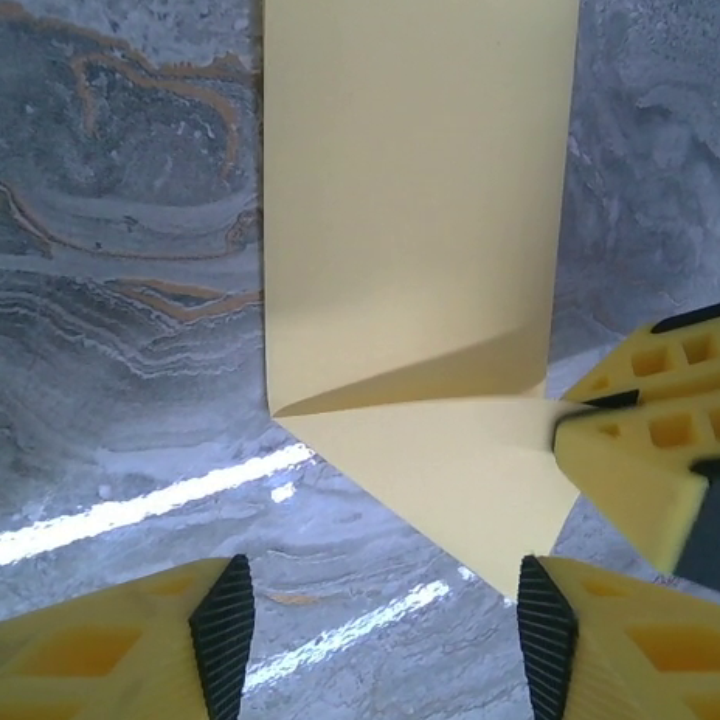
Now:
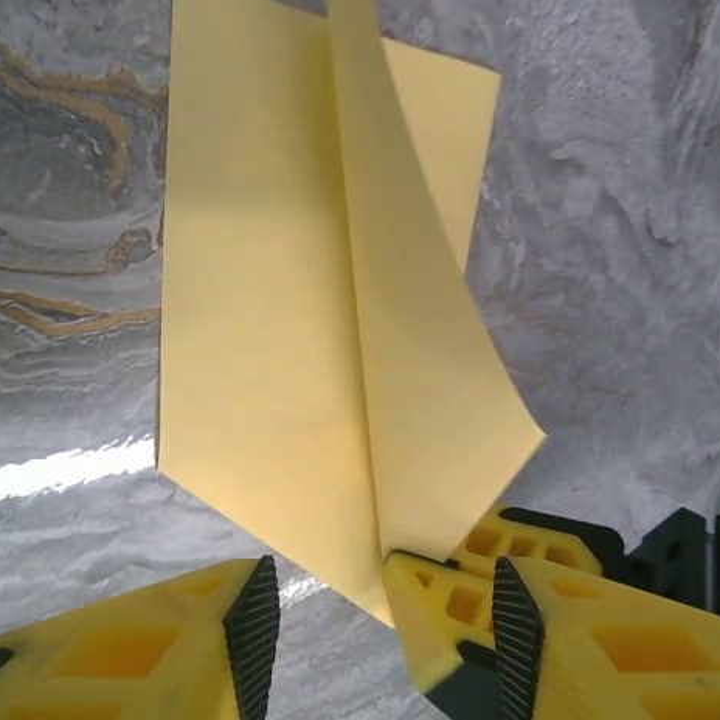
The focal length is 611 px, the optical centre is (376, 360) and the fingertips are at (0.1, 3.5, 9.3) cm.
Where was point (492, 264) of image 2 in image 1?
[588, 223]
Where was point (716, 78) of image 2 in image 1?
out of view
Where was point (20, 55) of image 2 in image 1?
[138, 48]
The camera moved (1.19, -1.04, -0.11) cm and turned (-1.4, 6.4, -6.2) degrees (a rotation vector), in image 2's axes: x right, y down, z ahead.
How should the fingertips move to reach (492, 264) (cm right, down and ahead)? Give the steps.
Match in image 1: (588, 223)
Lens distortion: small
Corrected for the turn = (588, 223) rotated by (1.4, -6.4, 6.2) degrees = (529, 231)
Parallax in x = 529 - 492 = 37 px
Pixels from centre = 529 - 376 = 153 px
Depth = (focal length * move right - pixels from centre * move ahead) / parallax = (611 * 1.19 - 153 * (-0.11)) / 37 = (727.09 - (-16.83)) / 37 = 743.92 / 37 = 20.1 cm
Right of the camera = (x - centre x) * depth / focal length = (492 - 376) * 20.1 / 611 = 3.8 cm
Down from the camera = (y - centre y) * depth / focal length = (264 - 360) * 20.1 / 611 = -3.2 cm
Offset = (right, down, depth) - fingertips = (3.8, -3.2, 20.1) - (0.1, 3.5, 9.3) = (3.7, -6.7, 10.8) cm
Is that point where the fingertips would close? no
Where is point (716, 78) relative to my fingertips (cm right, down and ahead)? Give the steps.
Match in image 1: out of view, so can't triangulate
Depth ~ 25.7 cm
Right of the camera ~ 14.5 cm
Down from the camera ~ -12.1 cm
Offset = (right, down, depth) - fingertips = (14.5, -12.1, 25.7) - (0.1, 3.5, 9.3) = (14.4, -15.6, 16.4) cm
Is that point where the fingertips would close? no
